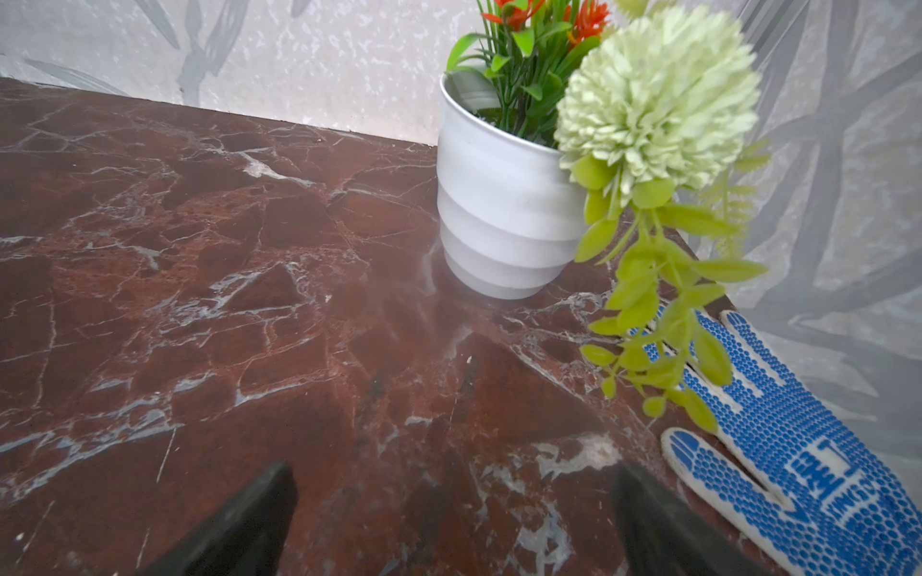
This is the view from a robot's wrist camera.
<question>Where does the white flower pot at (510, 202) sit, left or right, with respect to the gripper?
(1) left
(2) right</question>
<answer>2</answer>
<question>Please give the horizontal and the vertical move that line up the jaws with the blue-dotted white work glove.
(1) 20 cm to the left; 9 cm down
(2) 20 cm to the left; 9 cm up
(3) 20 cm to the right; 9 cm down
(4) 20 cm to the right; 9 cm up</question>
<answer>3</answer>
<question>In the gripper's frame of reference, is the white flower pot up or down from the jaws' axis, and how much?
(1) 5 cm down
(2) 5 cm up</question>
<answer>2</answer>
